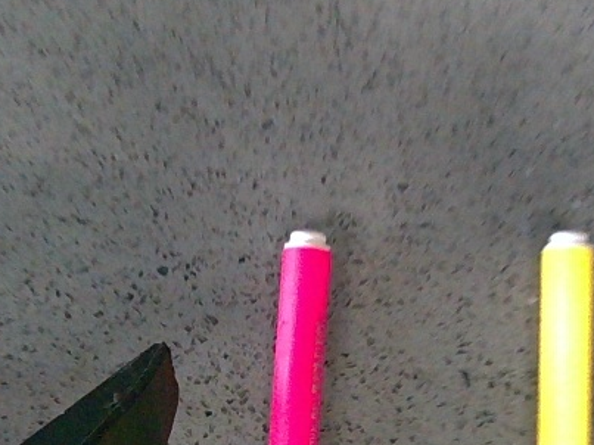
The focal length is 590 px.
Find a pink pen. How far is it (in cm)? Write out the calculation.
Location: (305, 258)
Endpoints: (272, 404), (321, 407)
Span in pixels = √((321 - 272)² + (407 - 404)²) = 49 px
Actual span ≈ 1.5 cm
Depth = focal length · actual span / span in pixels = 590 · 1.5 / 49 = 18.1 cm
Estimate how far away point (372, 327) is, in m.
0.192
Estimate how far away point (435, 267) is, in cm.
19.5
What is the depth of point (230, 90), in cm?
20.7
